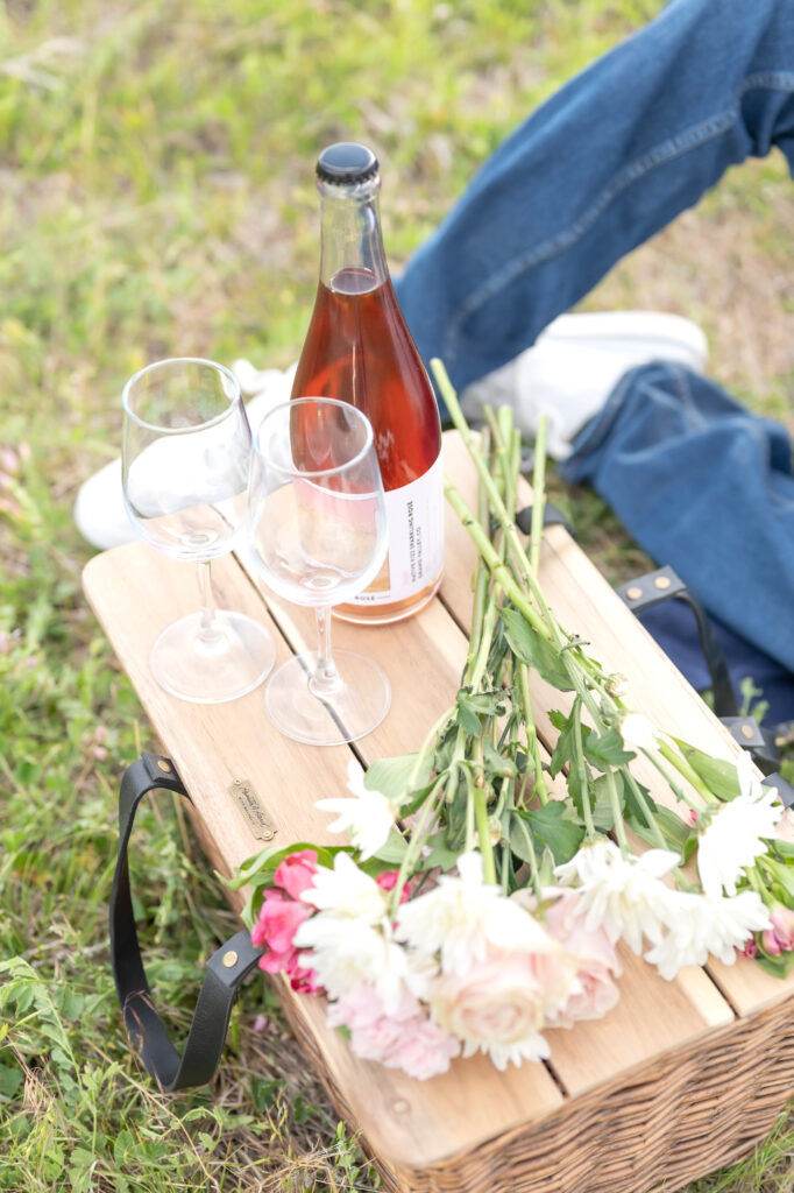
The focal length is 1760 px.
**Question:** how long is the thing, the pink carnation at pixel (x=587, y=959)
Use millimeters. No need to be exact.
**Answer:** 60 millimetres

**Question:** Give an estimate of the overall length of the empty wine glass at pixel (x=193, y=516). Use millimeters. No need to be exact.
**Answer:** 184 millimetres

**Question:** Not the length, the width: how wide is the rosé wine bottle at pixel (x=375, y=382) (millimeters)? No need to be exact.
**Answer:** 75 millimetres

